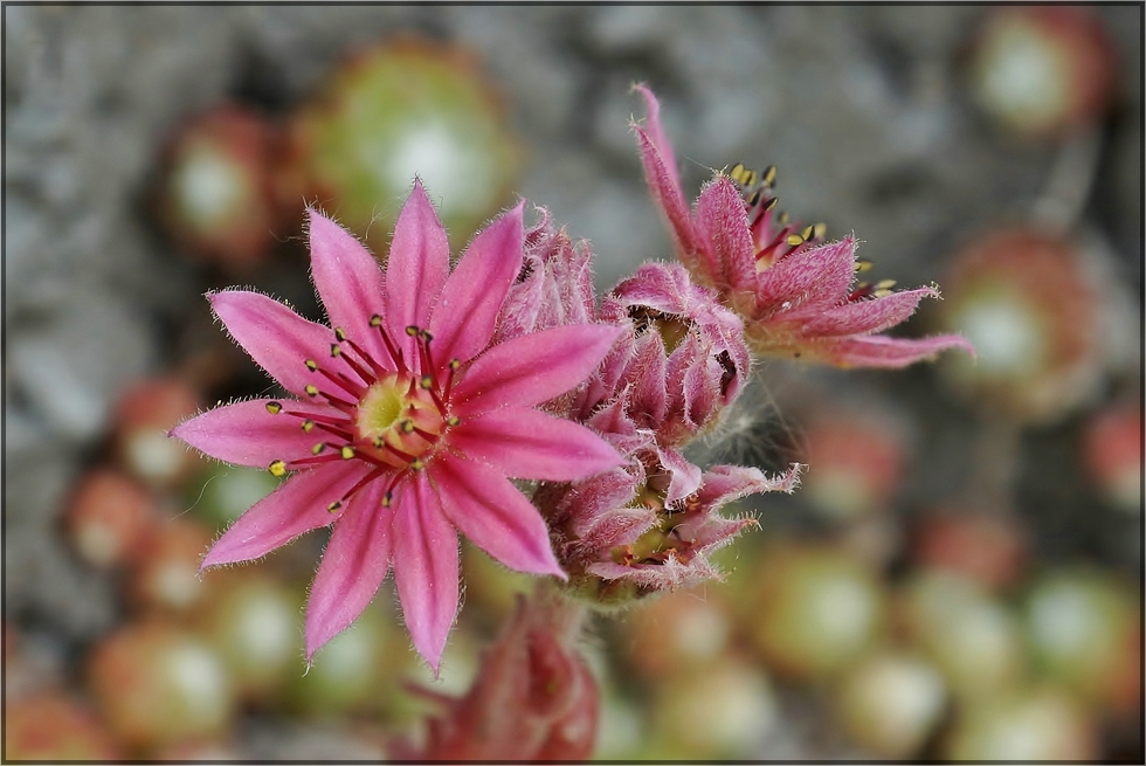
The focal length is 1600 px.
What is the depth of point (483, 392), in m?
0.07
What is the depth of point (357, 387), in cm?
7.3
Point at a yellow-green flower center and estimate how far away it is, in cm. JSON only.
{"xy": [398, 420], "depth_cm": 7.2}
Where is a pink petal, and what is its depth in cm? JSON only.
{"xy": [425, 567], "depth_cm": 7.0}
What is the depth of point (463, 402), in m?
0.07
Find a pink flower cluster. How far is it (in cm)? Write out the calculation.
Pixel: (529, 398)
Edge pixels: (207, 556), (932, 292)
Apparent size = sqrt((932 - 207)**2 + (556 - 292)**2) = 772 px
True size ~ 3.4 cm
Depth = focal length * true size / apparent size = 1600 * 3.4 / 772 = 7.0 cm
